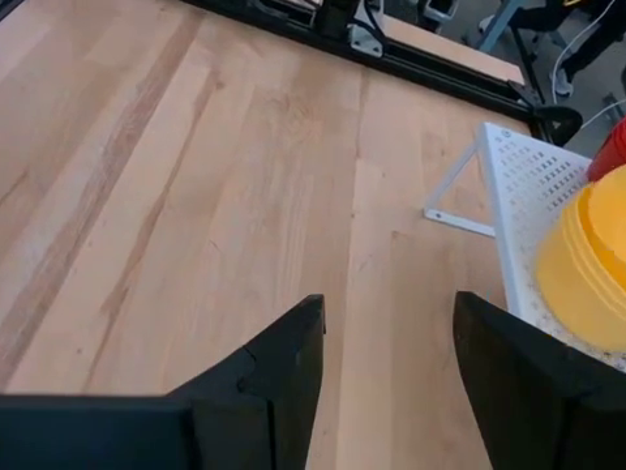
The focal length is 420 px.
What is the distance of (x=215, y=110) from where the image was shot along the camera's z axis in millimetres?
503

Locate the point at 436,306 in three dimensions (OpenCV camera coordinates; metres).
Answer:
(0.127, 0.073, 0.426)

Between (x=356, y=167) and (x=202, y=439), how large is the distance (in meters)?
0.489

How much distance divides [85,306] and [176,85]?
28.7 cm

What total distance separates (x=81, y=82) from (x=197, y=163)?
157mm

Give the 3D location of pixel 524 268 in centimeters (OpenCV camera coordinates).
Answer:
(15.6, 2.4, 29.9)

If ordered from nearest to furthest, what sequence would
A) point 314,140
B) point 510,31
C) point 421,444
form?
point 421,444, point 314,140, point 510,31

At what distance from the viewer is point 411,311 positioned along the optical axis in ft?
1.362

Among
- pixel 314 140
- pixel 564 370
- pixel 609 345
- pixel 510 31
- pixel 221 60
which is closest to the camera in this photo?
pixel 564 370

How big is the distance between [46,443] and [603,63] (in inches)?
165.77

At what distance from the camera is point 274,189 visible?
45.7 centimetres

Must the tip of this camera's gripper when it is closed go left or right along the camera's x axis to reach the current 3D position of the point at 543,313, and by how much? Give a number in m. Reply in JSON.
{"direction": "right", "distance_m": 0.140}

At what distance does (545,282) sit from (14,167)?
45.1cm

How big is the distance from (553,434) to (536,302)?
0.832ft

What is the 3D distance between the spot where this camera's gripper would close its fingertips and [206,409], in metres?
0.075

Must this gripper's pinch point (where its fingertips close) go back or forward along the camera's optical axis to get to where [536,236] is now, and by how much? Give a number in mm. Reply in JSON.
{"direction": "forward", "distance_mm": 215}

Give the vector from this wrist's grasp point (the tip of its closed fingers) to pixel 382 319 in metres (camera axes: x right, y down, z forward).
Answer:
(0.049, 0.061, 0.294)

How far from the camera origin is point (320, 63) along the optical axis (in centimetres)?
61.9

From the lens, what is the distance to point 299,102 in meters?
0.554

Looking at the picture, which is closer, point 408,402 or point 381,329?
point 408,402

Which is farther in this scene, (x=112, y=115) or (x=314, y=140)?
(x=314, y=140)

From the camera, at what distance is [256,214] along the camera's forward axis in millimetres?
432

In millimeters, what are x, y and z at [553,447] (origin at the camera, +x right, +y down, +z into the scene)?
(37, 32, 61)

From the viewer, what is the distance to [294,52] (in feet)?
2.017

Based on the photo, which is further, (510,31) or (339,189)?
(510,31)

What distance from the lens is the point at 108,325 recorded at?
0.334m

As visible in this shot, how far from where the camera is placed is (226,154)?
467mm
